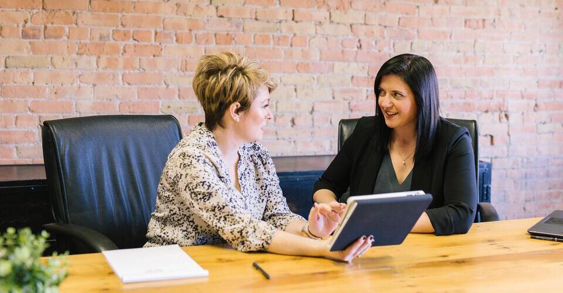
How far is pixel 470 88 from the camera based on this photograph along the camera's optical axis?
3777mm

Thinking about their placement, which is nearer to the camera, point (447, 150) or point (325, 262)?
point (325, 262)

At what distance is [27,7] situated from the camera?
2902mm

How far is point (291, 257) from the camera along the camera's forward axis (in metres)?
1.67

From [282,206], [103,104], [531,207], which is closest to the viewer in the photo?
[282,206]

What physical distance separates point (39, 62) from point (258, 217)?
1.56 metres

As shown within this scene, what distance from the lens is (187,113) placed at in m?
3.23

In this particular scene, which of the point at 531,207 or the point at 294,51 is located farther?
the point at 531,207

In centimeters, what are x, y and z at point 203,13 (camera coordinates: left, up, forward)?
(40, 68, 319)

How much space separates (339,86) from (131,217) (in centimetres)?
167

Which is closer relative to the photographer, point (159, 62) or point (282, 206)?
point (282, 206)

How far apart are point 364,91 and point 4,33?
1.90 metres

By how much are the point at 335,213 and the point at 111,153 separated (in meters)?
0.89

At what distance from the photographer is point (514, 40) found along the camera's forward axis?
384cm

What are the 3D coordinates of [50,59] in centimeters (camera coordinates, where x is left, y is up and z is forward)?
(111, 42, 297)

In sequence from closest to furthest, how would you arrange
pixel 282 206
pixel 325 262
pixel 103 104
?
pixel 325 262 → pixel 282 206 → pixel 103 104

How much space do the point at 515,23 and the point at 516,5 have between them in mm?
107

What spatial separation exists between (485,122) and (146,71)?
6.85 feet

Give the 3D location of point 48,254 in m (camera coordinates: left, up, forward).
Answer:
(0.95, -0.44, 2.52)

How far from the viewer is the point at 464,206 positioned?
6.55ft

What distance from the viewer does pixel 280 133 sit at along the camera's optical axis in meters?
3.41

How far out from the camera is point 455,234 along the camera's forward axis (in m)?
1.96

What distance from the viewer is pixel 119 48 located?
306 cm
